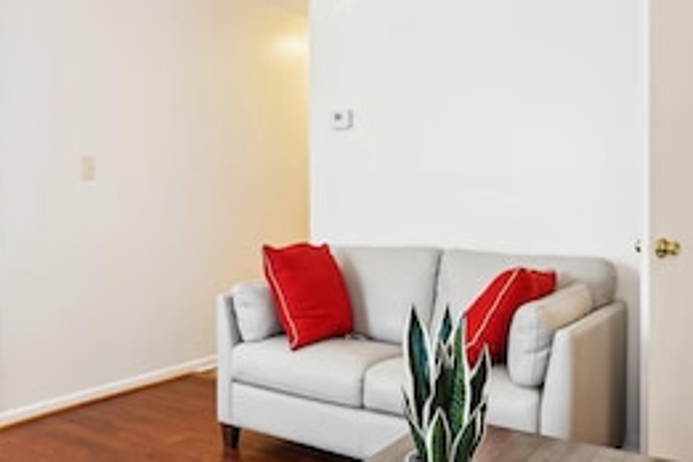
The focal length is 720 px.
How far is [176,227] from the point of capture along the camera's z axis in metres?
4.29

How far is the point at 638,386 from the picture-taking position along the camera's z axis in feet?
9.99

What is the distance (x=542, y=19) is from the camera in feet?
10.4

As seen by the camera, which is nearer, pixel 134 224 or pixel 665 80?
pixel 665 80

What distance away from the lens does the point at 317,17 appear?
12.5 feet

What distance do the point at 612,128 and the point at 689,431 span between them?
46.7 inches

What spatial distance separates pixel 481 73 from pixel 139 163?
195 cm

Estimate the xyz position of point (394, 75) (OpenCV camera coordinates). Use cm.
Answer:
(22, -78, 359)

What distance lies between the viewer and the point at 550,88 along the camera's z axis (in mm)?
3163

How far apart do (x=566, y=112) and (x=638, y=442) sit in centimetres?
135

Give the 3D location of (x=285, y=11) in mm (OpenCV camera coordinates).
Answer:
(-453, -1559, 5032)

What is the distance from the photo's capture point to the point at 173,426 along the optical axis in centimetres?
339

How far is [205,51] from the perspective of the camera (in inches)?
174

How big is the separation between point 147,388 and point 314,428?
1543mm

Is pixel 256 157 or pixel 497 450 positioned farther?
pixel 256 157

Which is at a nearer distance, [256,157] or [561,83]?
[561,83]

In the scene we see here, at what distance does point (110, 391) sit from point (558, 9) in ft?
9.60

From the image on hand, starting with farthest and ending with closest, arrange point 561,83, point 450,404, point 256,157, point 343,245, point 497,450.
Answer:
point 256,157 > point 343,245 > point 561,83 > point 497,450 > point 450,404

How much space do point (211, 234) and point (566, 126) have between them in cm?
233

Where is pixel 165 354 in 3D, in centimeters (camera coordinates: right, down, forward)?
(-109, 72, 421)

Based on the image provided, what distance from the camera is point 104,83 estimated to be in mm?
3799

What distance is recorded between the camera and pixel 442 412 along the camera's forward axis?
1300mm

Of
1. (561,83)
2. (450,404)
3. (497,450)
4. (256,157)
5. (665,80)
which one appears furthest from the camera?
(256,157)
